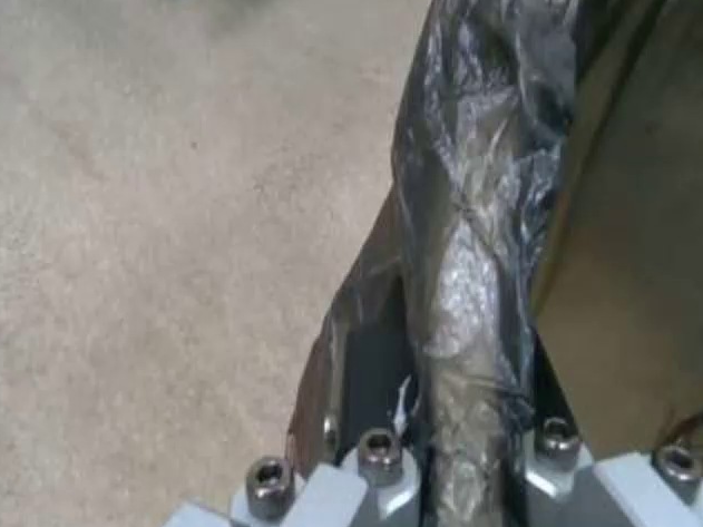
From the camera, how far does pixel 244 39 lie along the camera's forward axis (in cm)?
64.6

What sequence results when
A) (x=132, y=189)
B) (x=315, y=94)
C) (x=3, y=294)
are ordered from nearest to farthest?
(x=3, y=294) < (x=132, y=189) < (x=315, y=94)

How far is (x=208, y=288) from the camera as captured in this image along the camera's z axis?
1.587ft

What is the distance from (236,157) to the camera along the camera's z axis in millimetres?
563

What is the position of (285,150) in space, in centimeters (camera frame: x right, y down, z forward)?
(-7.0, -8.9, 59.7)

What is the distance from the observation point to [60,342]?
0.408 m

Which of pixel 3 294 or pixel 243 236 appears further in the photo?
pixel 243 236

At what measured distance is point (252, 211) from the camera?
1.783 ft

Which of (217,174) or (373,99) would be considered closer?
(217,174)

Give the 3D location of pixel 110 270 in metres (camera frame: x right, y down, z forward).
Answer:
(-0.198, 0.005, 0.451)

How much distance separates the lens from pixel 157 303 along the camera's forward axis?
456 millimetres

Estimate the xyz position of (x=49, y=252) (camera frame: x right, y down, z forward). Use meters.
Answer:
(-0.240, -0.006, 0.438)

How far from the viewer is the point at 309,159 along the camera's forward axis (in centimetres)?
60.7

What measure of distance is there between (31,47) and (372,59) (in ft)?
1.279

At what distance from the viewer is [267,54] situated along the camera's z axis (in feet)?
2.141

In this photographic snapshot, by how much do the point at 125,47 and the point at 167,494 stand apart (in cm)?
35.3

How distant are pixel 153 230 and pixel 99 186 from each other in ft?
0.176

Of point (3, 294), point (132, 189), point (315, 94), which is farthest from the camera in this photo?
point (315, 94)

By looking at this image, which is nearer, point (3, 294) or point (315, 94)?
point (3, 294)

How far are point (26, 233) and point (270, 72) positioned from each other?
29.9cm

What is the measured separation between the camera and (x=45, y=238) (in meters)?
0.442

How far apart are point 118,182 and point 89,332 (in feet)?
0.392

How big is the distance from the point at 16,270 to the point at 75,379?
0.084m
